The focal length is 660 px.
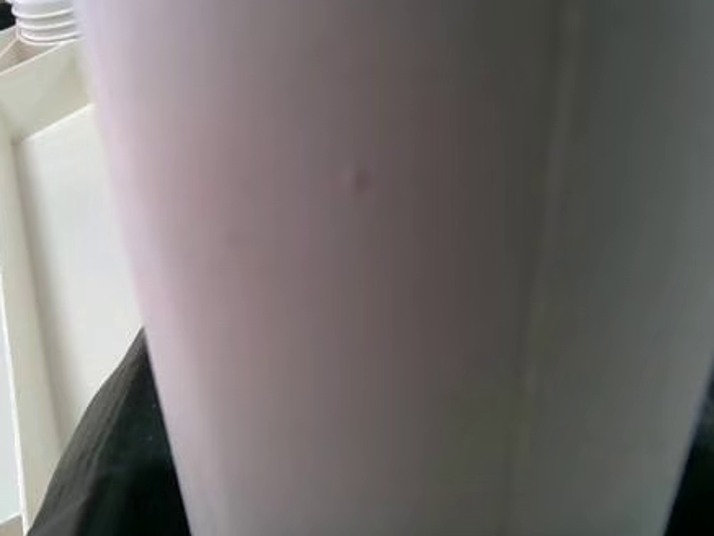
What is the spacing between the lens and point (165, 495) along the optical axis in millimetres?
62

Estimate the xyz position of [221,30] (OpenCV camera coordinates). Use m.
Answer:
(-0.010, -0.017, 0.047)

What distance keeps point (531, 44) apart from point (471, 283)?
18mm

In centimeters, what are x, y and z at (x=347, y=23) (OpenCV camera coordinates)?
(-0.1, -1.7, 4.5)

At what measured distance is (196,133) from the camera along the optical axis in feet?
0.167

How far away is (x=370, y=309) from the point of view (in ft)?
0.177

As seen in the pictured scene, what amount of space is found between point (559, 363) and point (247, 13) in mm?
38

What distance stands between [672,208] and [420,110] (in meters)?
0.024

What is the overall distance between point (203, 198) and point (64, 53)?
0.322 meters

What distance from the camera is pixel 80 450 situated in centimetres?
6.3

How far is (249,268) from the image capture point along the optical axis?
2.14 inches

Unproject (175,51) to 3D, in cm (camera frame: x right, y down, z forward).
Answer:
(-1.4, -1.7, 4.9)

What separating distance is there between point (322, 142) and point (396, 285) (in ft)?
0.042

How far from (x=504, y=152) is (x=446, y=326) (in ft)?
0.048

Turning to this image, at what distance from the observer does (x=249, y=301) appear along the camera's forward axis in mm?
56

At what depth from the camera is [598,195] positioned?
51 mm

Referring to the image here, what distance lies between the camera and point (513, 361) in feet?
0.184

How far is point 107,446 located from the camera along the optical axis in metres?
0.062
